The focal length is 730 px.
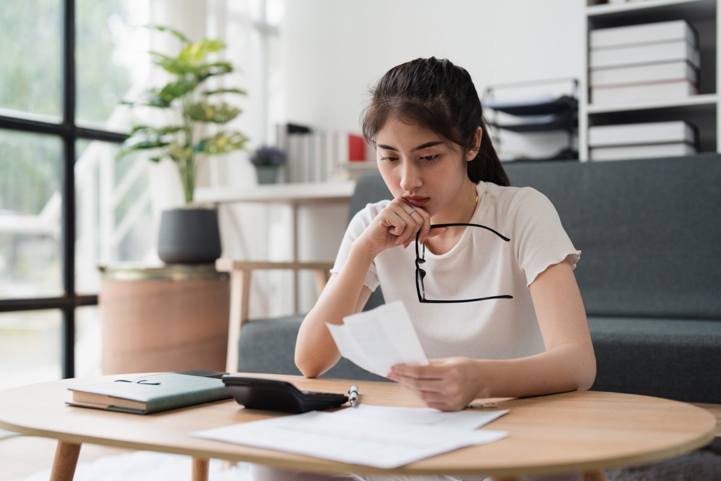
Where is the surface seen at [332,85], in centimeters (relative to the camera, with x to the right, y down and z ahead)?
(-14, -77, 364)

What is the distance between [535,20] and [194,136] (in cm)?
156

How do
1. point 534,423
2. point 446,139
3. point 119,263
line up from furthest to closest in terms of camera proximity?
1. point 119,263
2. point 446,139
3. point 534,423

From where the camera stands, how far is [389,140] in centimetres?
119

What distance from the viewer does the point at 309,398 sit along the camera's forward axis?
87cm

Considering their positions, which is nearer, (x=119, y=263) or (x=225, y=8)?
(x=119, y=263)

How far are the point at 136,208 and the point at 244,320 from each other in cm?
137

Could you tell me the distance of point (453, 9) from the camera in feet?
10.8

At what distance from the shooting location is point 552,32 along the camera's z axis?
3.07 metres

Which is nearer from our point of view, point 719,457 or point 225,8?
point 719,457

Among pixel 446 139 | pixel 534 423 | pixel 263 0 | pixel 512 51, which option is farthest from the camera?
pixel 263 0

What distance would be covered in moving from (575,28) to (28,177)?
2308mm

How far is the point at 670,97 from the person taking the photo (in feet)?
8.38

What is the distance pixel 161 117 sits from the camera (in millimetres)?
3150

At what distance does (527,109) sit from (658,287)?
923 millimetres

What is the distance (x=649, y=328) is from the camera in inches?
73.1

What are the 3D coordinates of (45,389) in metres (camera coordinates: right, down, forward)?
(-0.46, 0.22, 1.07)

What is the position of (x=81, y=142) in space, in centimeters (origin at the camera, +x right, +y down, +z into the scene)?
(-119, -42, 311)

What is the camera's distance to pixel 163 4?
126 inches

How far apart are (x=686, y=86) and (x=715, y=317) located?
880 mm

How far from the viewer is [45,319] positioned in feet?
9.84

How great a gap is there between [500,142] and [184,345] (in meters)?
1.53

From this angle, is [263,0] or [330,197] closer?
[330,197]
